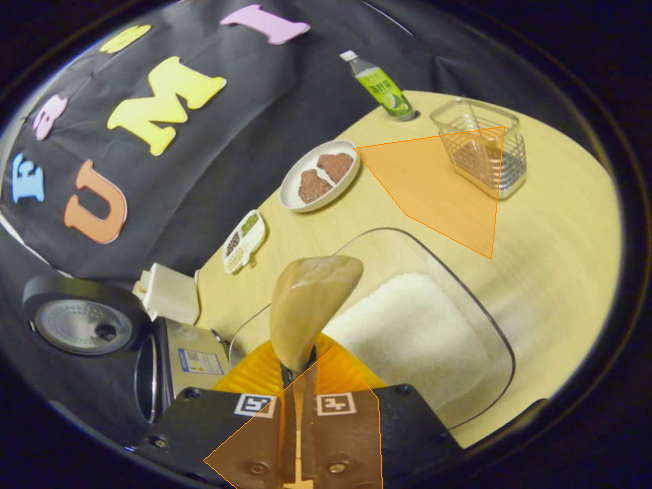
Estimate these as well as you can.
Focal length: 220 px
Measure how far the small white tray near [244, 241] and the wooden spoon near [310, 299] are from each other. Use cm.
Close to 47.8 centimetres.
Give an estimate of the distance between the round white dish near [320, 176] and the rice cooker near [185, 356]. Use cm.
Somewhere around 46.1 centimetres.
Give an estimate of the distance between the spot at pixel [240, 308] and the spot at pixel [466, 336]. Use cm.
Best guess: 40.8 centimetres.
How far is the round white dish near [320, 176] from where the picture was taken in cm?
It's about 45.7 centimetres away.
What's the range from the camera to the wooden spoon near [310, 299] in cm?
Close to 8.3 centimetres.
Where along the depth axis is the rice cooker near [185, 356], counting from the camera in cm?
21.9 centimetres or so.
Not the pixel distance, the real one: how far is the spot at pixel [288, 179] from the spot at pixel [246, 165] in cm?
That's roughly 21.9 centimetres.
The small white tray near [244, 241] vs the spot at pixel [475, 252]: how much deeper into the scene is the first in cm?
Roughly 31.8 centimetres farther from the camera.
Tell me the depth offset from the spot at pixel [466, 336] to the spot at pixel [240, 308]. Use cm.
Around 25.1 centimetres deeper.
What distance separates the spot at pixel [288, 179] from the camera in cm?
The camera is 50.9 centimetres from the spot at pixel [288, 179].
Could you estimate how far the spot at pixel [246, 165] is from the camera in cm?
Around 62.0 centimetres.
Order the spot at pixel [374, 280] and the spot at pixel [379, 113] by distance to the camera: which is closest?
It looks like the spot at pixel [374, 280] is nearer.
